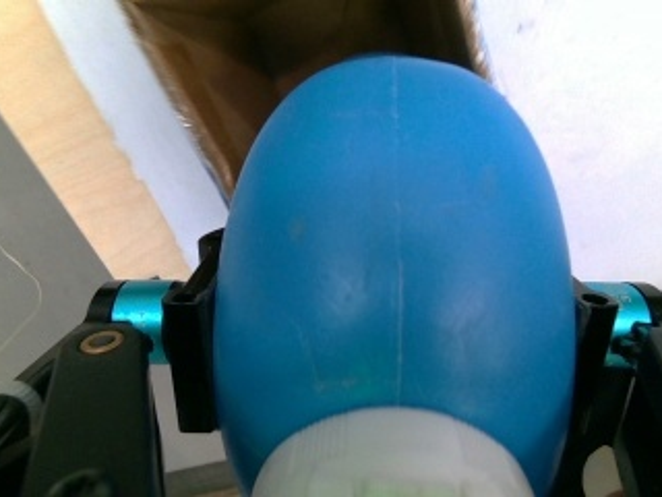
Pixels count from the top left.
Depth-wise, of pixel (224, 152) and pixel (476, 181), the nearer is pixel (476, 181).
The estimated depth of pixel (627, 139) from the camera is 29.9 centimetres.
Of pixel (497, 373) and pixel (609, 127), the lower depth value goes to pixel (497, 373).
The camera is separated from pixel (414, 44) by 28.0 centimetres.
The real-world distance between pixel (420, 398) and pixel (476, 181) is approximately 3.5 centimetres.
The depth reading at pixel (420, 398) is 6.2 centimetres.
